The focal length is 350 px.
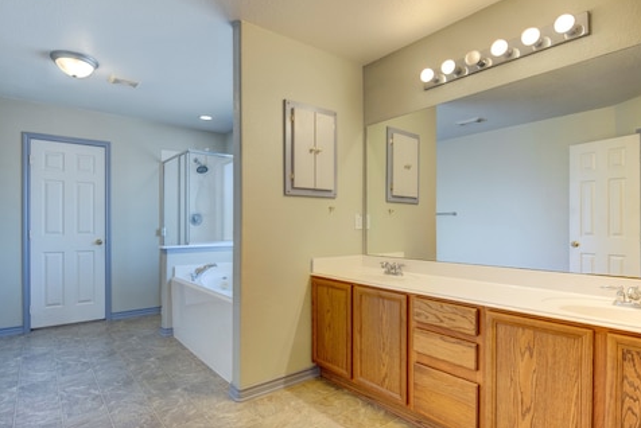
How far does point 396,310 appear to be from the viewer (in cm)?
199

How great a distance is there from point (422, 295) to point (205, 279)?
226 centimetres

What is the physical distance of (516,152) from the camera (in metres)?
2.17

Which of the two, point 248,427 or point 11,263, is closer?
point 248,427

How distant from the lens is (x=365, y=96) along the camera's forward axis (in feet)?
9.32

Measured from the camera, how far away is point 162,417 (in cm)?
192

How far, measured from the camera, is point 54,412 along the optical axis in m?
1.93

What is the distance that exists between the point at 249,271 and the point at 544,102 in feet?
6.27

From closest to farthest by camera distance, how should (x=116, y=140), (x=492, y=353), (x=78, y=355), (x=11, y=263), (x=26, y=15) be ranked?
(x=492, y=353) < (x=26, y=15) < (x=78, y=355) < (x=11, y=263) < (x=116, y=140)

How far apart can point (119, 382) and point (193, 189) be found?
7.73 ft

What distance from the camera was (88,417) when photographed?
1.89 metres

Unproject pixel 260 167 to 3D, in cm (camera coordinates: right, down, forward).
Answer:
(-39, -29, 225)

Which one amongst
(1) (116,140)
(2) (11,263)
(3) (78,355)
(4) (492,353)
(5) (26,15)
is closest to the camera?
(4) (492,353)

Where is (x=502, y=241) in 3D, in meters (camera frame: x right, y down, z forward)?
(1.05, 0.17, 2.15)

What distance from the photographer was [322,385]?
2.42 metres

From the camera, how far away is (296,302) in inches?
96.0

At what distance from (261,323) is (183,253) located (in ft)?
5.45

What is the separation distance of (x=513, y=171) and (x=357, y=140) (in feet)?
3.60

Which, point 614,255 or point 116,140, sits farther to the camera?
point 116,140

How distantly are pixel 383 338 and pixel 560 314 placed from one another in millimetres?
908

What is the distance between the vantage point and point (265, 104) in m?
2.30

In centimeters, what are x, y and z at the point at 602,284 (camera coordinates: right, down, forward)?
(131, 34, 176)

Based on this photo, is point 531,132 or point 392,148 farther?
point 392,148
